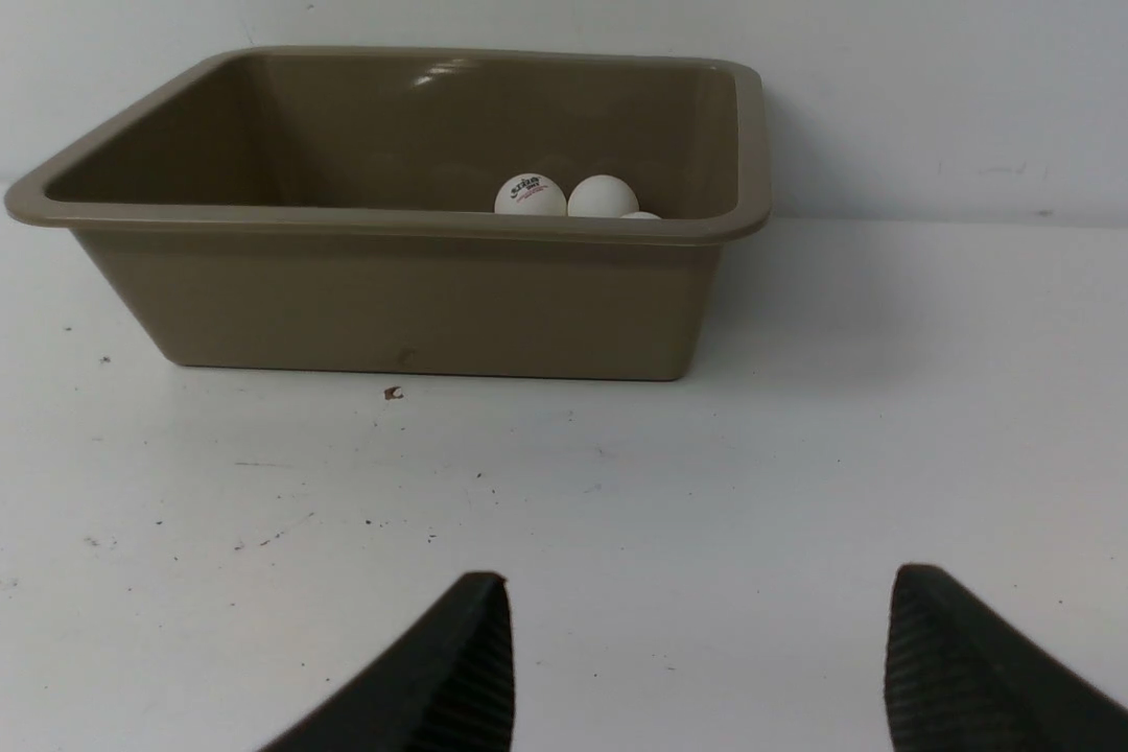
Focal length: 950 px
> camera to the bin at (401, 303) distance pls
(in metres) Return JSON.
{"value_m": 0.394}
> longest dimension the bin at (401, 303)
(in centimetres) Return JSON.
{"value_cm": 29.7}
